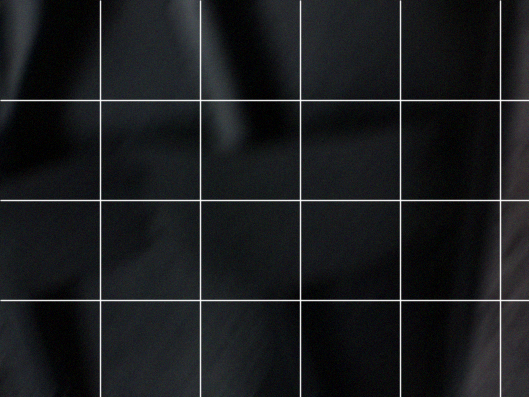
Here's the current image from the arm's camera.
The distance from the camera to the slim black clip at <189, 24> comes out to 63 mm.
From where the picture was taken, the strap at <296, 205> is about 65 mm away.
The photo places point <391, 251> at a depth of 72 mm.
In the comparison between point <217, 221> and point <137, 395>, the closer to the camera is point <217, 221>.
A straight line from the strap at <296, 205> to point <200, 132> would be 17 mm long.
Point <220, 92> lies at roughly 66 mm from the camera.
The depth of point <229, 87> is 66 mm.
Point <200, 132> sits 71 mm from the camera.
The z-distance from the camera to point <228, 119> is 66 mm.
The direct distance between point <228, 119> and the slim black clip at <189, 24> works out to 13 mm.
